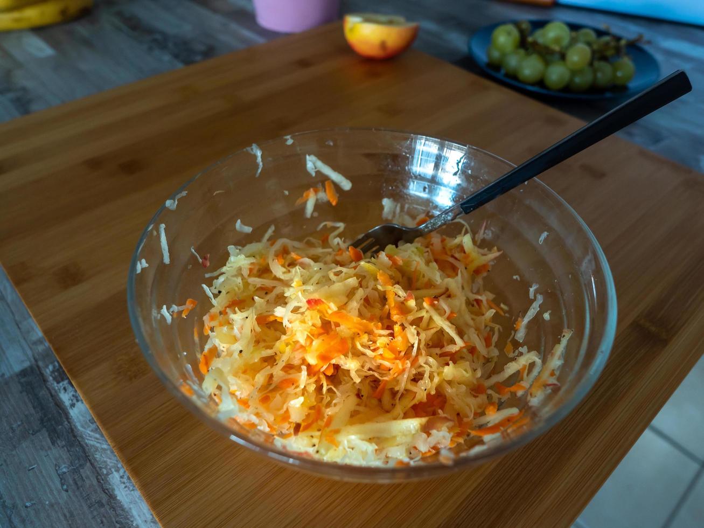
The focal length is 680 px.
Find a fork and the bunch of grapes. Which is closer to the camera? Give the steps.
Fork: at (537, 162), depth ~ 34.2 cm
Bunch of grapes: at (561, 55), depth ~ 61.1 cm
Depths: 34.2 < 61.1
Closer: fork
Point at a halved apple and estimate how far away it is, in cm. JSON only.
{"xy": [378, 34], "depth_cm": 53.0}
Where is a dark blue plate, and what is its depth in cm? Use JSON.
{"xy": [632, 50], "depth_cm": 66.3}
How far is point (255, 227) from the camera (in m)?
0.39
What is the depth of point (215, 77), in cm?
52.6
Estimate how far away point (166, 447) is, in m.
0.32
